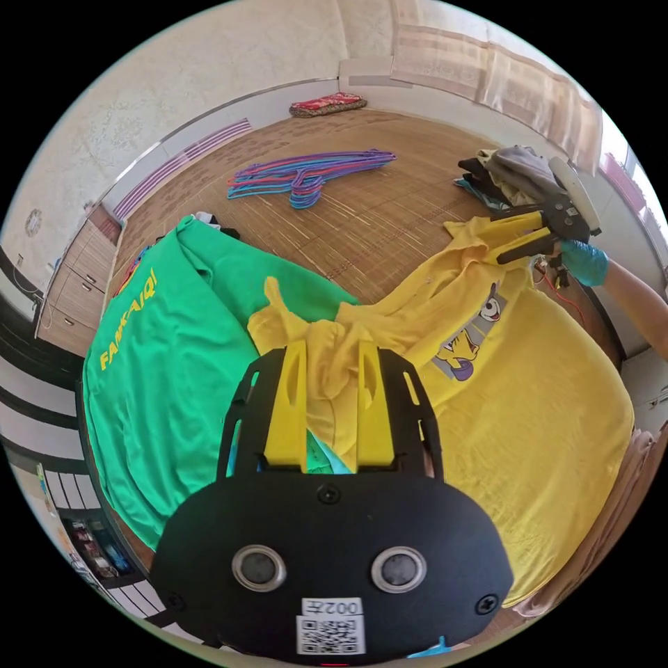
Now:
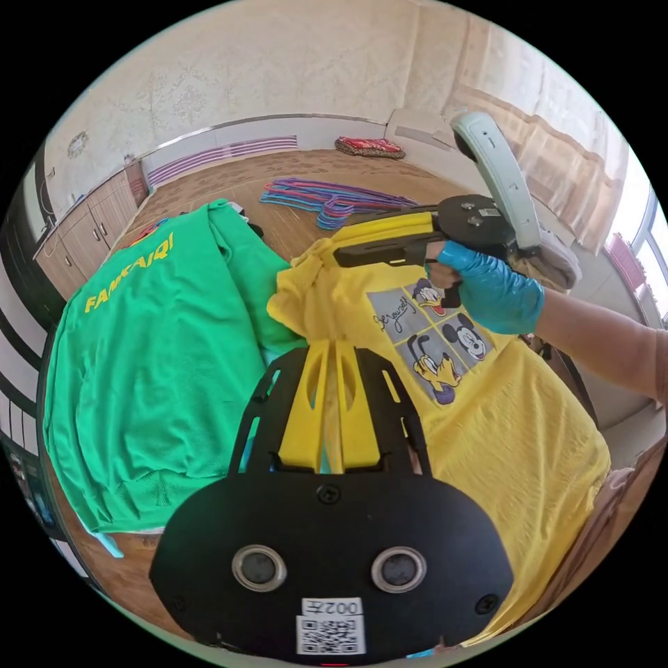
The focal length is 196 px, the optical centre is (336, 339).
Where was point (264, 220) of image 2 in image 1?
[237, 218]
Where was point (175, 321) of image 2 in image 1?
[182, 356]
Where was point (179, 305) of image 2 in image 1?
[182, 339]
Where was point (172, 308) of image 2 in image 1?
[176, 344]
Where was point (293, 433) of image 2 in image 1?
moved
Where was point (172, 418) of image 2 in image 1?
[210, 444]
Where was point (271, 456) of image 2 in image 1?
on the gripper
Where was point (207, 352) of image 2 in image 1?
[220, 378]
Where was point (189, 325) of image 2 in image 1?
[197, 357]
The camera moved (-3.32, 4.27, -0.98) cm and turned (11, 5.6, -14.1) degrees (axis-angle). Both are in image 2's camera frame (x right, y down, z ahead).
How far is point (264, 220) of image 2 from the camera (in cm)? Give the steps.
Same point in image 1: (237, 218)
Lens distortion: too large to triangulate
Depth by eye ≈ 55.3 cm
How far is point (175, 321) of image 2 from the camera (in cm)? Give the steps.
Same point in image 1: (182, 356)
Lens distortion: too large to triangulate
Depth by eye ≈ 27.1 cm
